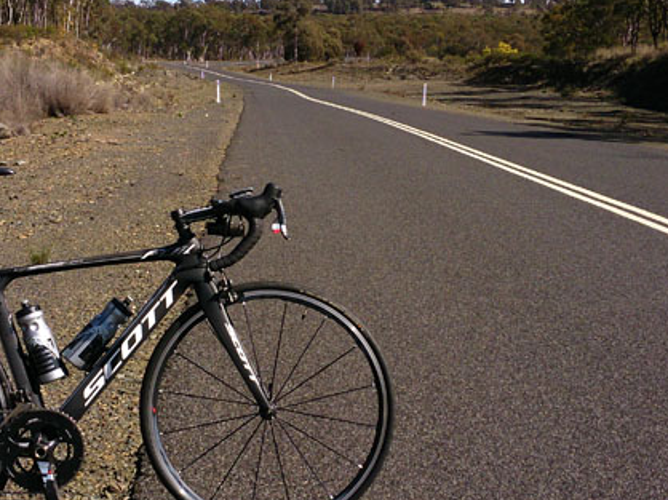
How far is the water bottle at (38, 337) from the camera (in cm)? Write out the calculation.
Endpoints: (23, 301), (53, 383)
True size ≈ 28.8 cm
Size in the image = √((53 − 23)² + (383 − 301)²) = 87 px
Focal length ≈ 970 px
Distance from the camera = focal length × true size / size in the image = 970 × 28.8 / 87 = 321.1 cm
